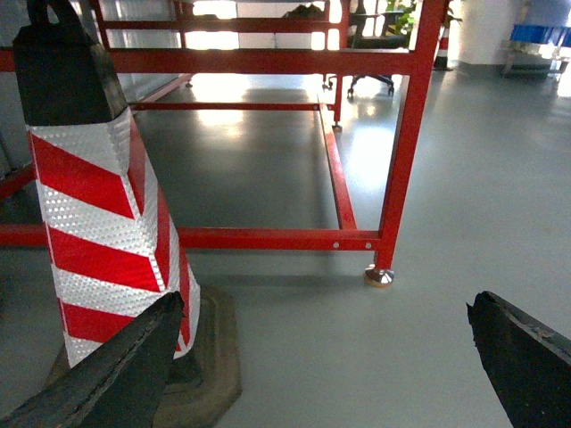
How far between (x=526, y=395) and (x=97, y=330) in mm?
641

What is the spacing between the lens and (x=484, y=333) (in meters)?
0.095

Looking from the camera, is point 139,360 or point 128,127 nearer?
point 139,360

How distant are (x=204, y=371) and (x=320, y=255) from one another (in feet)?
1.607

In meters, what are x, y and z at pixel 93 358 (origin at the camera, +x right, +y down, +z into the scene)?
(-0.040, 0.028, 0.072)

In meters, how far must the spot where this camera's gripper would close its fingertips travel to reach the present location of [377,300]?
0.848

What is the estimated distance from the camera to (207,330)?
78.0 centimetres

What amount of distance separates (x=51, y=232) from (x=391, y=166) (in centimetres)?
65.7

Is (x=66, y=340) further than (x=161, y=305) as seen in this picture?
Yes

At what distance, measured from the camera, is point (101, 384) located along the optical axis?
65 mm

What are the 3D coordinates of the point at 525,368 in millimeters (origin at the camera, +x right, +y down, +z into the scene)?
(53, 33, 81)

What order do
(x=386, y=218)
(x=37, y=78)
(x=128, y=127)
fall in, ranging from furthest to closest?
(x=386, y=218) → (x=128, y=127) → (x=37, y=78)

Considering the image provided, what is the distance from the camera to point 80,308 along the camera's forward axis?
0.564 metres

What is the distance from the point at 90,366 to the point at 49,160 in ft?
1.644

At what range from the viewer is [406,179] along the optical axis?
2.639 ft

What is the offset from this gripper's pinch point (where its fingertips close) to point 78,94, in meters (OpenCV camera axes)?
(-0.275, -0.181, 0.344)

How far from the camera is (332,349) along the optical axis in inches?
30.68

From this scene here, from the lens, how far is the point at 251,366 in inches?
29.05

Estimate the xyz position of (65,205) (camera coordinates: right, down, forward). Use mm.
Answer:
(-315, -22, 496)

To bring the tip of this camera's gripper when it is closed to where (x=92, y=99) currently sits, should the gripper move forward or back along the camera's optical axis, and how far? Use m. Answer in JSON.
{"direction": "forward", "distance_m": 0.349}

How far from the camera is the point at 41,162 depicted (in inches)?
18.52

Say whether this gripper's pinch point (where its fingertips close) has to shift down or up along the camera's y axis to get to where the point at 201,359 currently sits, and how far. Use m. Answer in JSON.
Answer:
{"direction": "down", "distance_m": 0.254}

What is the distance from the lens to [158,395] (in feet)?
0.287

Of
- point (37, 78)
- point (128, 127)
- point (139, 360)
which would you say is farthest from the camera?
point (128, 127)

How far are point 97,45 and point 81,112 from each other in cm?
9.1

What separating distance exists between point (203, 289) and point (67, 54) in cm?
60.2

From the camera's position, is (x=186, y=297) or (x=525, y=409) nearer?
(x=525, y=409)
